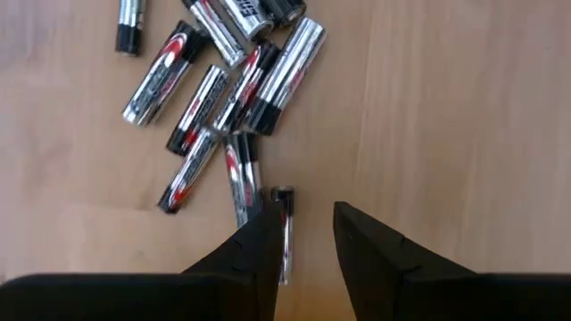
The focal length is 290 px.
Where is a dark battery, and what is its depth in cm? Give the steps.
Pixel: (243, 168)
Opposite edges: (229, 181), (258, 177)
Apparent size = sqrt((258 - 229)^2 + (181 - 177)^2) = 29 px
True size: about 1.2 cm
Distance from the camera = focal length * true size / apparent size = 290 * 1.2 / 29 = 12.0 cm
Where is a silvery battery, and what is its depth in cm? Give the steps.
Pixel: (212, 85)
Opposite edges: (174, 153), (221, 69)
Apparent size = sqrt((221 - 174)^2 + (153 - 69)^2) = 96 px
True size: about 4.2 cm
Distance from the camera = focal length * true size / apparent size = 290 * 4.2 / 96 = 12.7 cm
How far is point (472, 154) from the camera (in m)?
0.12
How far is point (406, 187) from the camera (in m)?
0.12
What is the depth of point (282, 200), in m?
0.12
